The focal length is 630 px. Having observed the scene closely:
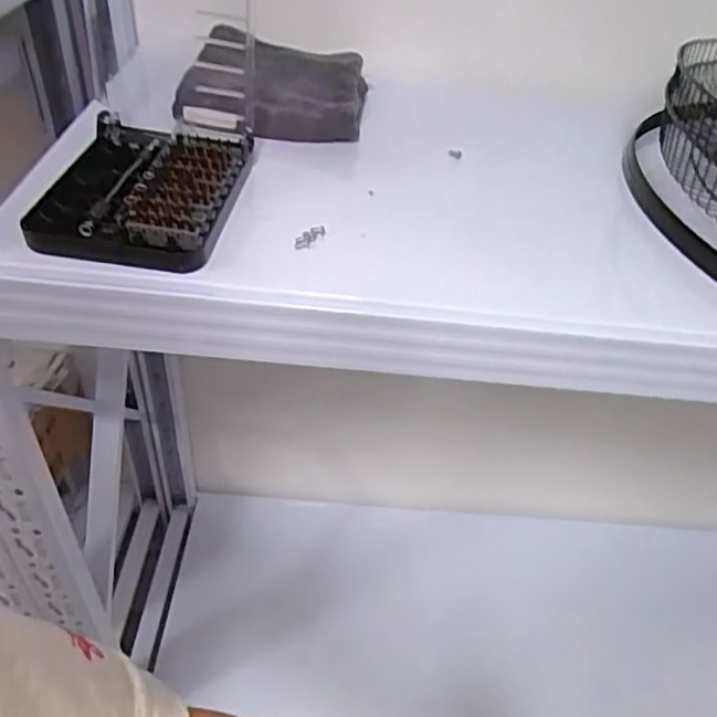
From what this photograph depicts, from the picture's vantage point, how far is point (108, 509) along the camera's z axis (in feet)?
2.516

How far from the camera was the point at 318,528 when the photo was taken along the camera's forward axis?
3.751ft

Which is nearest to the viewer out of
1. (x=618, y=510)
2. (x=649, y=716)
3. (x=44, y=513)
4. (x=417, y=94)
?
(x=44, y=513)

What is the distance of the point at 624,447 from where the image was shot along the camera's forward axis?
1.155 m

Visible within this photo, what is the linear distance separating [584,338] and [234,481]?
89.5 cm

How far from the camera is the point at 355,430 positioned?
43.14 inches

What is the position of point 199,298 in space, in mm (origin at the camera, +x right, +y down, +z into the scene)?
(-96, -36, 384)

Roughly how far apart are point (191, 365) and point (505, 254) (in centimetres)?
58.4

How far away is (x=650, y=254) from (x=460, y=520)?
66.2cm

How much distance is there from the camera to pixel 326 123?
54.1cm

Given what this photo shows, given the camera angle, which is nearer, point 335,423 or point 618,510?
point 335,423

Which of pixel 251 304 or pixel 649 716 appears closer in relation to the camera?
pixel 251 304

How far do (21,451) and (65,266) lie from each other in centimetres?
18.3

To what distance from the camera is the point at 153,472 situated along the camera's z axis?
3.809ft

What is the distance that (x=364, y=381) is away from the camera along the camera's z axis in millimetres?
1028

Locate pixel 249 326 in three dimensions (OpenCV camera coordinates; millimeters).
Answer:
(-68, -20, 395)

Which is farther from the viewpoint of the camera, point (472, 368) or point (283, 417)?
point (283, 417)

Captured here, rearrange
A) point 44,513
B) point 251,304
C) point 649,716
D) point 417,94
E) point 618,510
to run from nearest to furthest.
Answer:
point 251,304, point 44,513, point 417,94, point 649,716, point 618,510

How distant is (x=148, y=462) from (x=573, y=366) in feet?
3.036

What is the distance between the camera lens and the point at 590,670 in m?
1.089

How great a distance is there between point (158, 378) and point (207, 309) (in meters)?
0.615

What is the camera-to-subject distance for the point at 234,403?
1076 millimetres

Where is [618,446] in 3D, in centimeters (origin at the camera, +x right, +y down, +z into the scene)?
(48.0, 16.4, 115.4)
